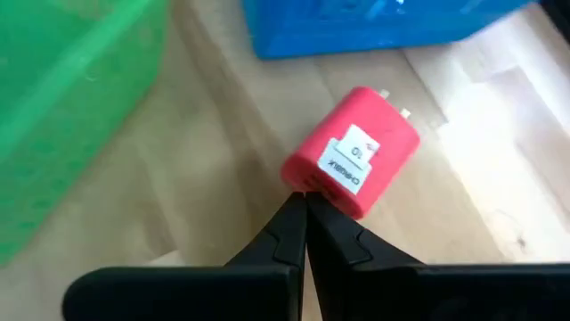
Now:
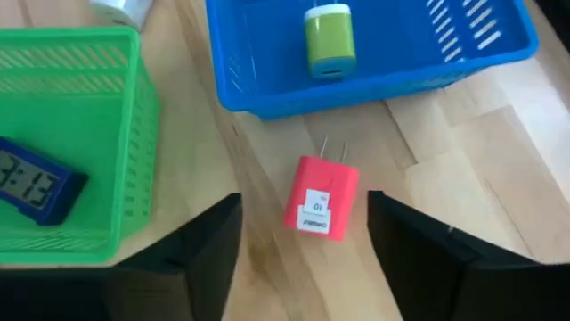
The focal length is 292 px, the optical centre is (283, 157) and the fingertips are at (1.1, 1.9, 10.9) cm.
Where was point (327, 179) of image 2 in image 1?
[382, 126]
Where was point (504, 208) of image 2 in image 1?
[542, 175]
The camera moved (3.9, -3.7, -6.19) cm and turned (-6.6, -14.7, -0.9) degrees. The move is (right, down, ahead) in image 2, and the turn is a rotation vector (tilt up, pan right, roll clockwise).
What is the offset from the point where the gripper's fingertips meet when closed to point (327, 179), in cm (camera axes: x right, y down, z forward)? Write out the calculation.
In image 1: (382, 126)
Lens distortion: small
Corrected for the turn = (382, 126) rotated by (6.6, 14.7, 0.9) degrees = (480, 87)
Disparity in x = 480 − 327 = 153 px
Pixels from centre = 480 − 283 = 197 px
Depth = (focal length × move right − pixels from centre × move ahead) / disparity = (292 × 3.9 − 197 × (-6.19)) / 153 = (1138.8 − (-1219.43)) / 153 = 2358.23 / 153 = 15.4 cm
Right of the camera = (x − centre x) × depth / focal length = (327 − 283) × 15.4 / 292 = 2.3 cm
Down from the camera = (y − centre y) × depth / focal length = (179 − 157) × 15.4 / 292 = 1.2 cm
Offset = (right, down, depth) − fingertips = (2.3, 1.2, 15.4) − (1.1, 1.9, 10.9) = (1.2, -0.7, 4.5) cm
Would closing now pinch that exact spot? no
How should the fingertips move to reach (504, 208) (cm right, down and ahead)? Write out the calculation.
In image 1: (542, 175)
Lens distortion: small
Corrected for the turn = (542, 175) rotated by (6.6, 14.7, 0.9) degrees = (719, 148)
Disparity in x = 719 − 504 = 215 px
Pixels from centre = 719 − 283 = 436 px
Depth = (focal length × move right − pixels from centre × move ahead) / disparity = (292 × 3.9 − 436 × (-6.19)) / 215 = (1138.8 − (-2698.84)) / 215 = 3837.64 / 215 = 17.8 cm
Right of the camera ≈ 13.7 cm
Down from the camera ≈ 3.2 cm
Offset = (right, down, depth) − fingertips = (13.7, 3.2, 17.8) − (1.1, 1.9, 10.9) = (12.6, 1.3, 6.9) cm
Would closing now pinch that exact spot? no
